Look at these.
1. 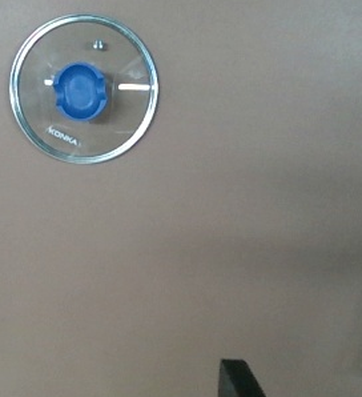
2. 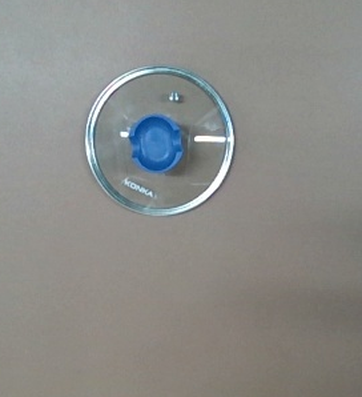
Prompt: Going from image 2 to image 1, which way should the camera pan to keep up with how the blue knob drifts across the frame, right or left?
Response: Left.

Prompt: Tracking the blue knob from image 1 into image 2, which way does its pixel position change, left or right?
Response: Right.

